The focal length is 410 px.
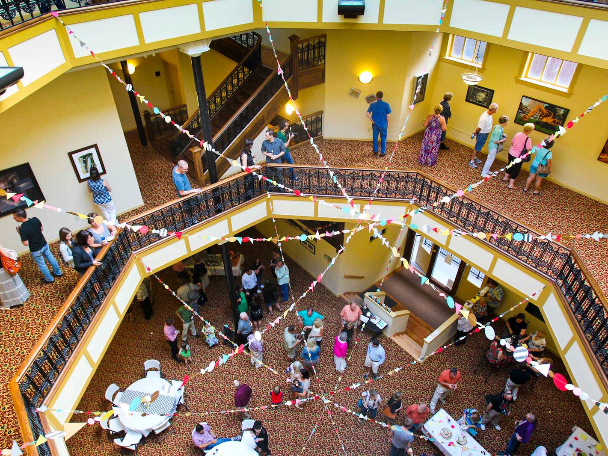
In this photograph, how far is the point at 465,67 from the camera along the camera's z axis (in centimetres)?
961

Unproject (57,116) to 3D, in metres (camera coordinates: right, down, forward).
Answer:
(-4.32, -1.95, 7.04)

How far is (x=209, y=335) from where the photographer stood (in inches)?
382

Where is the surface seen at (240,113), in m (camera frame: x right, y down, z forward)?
(-1.39, -2.50, 8.91)

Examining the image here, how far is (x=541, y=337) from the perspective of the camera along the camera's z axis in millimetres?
8955

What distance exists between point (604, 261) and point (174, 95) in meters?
11.3

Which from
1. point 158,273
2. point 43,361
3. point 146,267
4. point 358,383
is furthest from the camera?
point 158,273

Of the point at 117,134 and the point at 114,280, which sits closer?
the point at 114,280

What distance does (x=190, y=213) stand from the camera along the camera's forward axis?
25.3ft

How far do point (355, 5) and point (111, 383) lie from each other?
29.7ft

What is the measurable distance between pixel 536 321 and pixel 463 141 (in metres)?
4.62

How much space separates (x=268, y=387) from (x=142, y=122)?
7.64 metres

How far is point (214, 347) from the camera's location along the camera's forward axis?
32.4 feet

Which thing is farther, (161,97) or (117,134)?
(161,97)

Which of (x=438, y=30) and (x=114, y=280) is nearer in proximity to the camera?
(x=114, y=280)

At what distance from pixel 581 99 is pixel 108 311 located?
9.20 meters

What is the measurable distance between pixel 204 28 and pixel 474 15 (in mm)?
4734

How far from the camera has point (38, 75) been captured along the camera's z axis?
216 inches

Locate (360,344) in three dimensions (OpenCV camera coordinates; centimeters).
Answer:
(140, 289, 1021)

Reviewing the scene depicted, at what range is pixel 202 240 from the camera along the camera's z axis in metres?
8.04

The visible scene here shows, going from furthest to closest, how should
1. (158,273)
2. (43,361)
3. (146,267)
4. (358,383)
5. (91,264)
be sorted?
(158,273) > (358,383) > (146,267) > (91,264) > (43,361)

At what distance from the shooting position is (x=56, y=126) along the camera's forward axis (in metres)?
7.09

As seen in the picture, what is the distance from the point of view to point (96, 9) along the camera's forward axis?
5.98m
